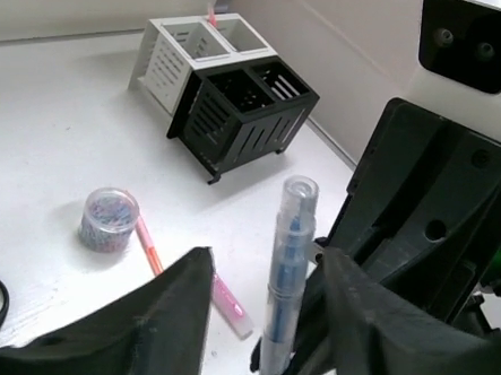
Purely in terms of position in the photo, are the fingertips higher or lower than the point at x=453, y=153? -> lower
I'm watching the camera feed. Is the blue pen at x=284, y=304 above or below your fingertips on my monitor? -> below
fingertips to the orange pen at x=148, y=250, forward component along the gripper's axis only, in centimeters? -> 22.0 centimeters
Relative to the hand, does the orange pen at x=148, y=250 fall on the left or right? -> left
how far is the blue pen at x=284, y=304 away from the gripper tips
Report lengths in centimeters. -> 3.2 centimeters
